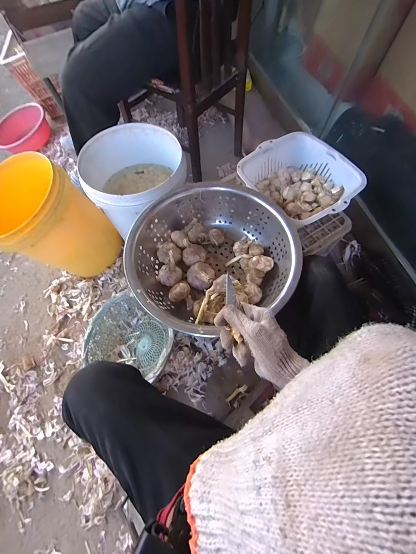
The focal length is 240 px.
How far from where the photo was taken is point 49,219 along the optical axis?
26.90 inches

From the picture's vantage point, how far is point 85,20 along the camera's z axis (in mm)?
977

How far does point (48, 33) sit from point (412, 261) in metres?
1.702

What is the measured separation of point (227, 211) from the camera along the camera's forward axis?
627mm

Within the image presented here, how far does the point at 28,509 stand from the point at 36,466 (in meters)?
0.119

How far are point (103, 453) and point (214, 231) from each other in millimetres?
497

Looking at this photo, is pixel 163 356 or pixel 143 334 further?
pixel 143 334

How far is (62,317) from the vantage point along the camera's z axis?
970 mm

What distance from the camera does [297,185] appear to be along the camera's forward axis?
2.363 feet

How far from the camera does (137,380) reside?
434mm

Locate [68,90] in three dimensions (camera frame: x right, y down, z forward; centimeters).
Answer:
(-42.5, -57.0, 72.5)

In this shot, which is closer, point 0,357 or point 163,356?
point 163,356

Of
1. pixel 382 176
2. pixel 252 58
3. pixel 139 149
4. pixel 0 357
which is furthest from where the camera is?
pixel 252 58

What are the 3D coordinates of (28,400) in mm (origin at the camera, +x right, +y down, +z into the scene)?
(-670, 462, 890)

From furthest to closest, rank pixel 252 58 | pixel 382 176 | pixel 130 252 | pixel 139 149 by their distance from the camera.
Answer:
pixel 252 58 → pixel 139 149 → pixel 382 176 → pixel 130 252

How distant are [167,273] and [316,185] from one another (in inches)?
19.75

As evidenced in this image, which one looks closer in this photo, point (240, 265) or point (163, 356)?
point (240, 265)

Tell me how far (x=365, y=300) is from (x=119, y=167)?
89.3cm

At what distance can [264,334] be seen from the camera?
0.321m

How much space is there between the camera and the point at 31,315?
103.8 centimetres

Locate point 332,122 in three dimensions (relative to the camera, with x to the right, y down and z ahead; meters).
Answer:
(0.459, -0.571, 0.878)

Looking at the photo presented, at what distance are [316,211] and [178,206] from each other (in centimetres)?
38.3

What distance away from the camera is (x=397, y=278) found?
0.724m
